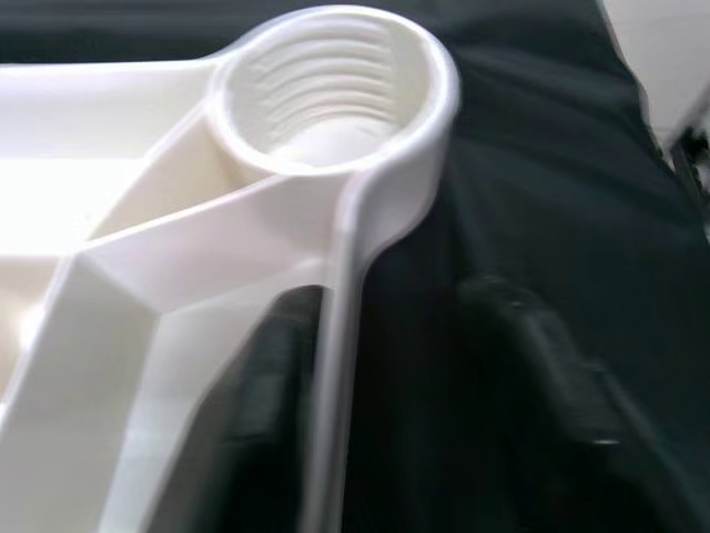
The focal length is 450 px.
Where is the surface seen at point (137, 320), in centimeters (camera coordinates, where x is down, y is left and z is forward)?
(1.3, 5.2, 10.5)

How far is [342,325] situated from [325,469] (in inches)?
0.96

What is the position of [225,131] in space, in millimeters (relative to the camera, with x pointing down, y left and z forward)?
(-31, 30, 102)

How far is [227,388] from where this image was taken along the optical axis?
6.9 cm

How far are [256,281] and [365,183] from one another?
0.035 metres

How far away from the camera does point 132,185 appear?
10.4 centimetres

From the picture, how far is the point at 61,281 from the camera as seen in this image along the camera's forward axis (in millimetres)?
94

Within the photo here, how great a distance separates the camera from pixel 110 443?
3.81 inches

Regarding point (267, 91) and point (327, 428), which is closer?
point (327, 428)

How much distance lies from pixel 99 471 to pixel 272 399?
60 mm

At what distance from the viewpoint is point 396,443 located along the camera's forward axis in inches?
3.49

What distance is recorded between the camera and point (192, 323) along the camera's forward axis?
0.108 m

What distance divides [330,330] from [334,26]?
3.00 inches

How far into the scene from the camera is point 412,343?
97mm

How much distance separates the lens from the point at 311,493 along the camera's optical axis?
0.222ft

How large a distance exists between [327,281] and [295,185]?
20mm

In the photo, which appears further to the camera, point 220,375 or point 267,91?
point 267,91

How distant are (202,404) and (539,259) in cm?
8.3

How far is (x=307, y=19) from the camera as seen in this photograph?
108 mm

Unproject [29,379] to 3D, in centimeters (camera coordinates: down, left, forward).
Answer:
(2.1, 6.2, 8.3)

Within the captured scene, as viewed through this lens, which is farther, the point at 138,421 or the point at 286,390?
the point at 138,421
